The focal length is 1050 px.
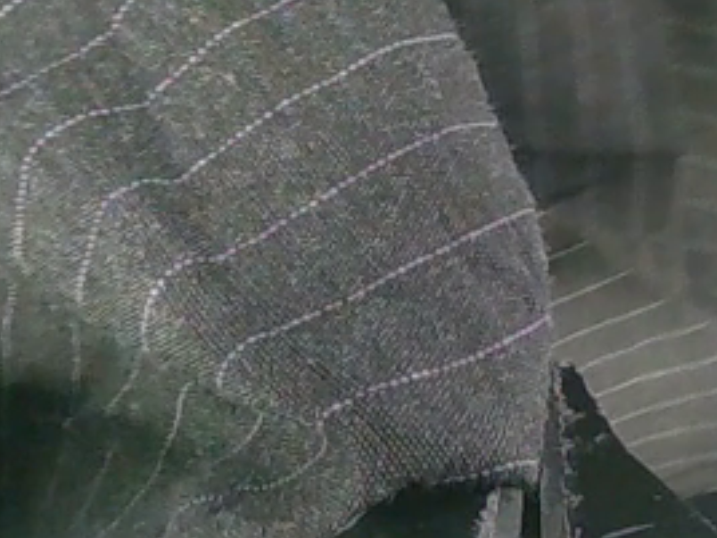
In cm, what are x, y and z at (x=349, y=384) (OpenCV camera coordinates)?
(-0.1, 1.3, 12.4)

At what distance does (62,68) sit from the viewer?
0.479ft

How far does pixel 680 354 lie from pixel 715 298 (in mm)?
19

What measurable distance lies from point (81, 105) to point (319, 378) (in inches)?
1.97

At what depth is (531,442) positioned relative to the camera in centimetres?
10.8

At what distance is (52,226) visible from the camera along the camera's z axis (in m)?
0.141

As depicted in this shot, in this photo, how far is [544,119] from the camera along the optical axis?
0.818ft

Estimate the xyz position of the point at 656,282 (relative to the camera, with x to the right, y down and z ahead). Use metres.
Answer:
(0.078, 0.003, 0.266)

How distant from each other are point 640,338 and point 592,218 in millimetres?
39

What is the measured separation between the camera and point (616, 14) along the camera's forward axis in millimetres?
245

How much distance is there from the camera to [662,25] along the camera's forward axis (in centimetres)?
24.9

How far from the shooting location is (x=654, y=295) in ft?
0.879

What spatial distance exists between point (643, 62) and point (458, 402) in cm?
15.4

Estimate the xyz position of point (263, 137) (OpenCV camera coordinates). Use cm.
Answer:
(-1.2, -1.7, 13.8)

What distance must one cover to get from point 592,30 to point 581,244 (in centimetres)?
5.3

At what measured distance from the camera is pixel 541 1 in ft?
0.794

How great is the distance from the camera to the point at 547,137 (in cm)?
25.1
